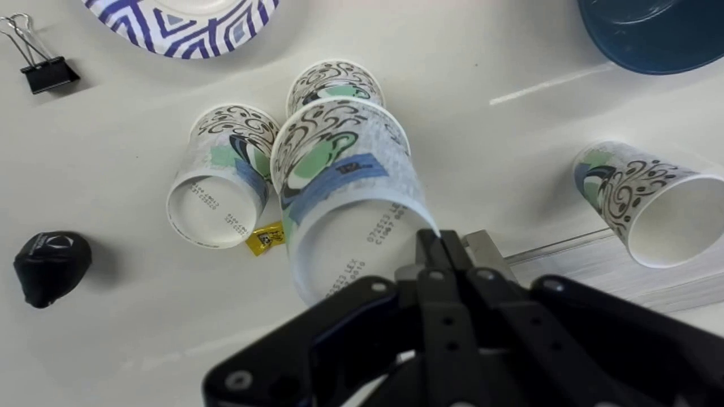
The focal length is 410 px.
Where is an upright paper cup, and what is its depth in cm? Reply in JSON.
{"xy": [647, 194], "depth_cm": 32.4}
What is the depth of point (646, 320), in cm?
10.4
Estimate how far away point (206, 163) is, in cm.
27.8
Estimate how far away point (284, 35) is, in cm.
33.7
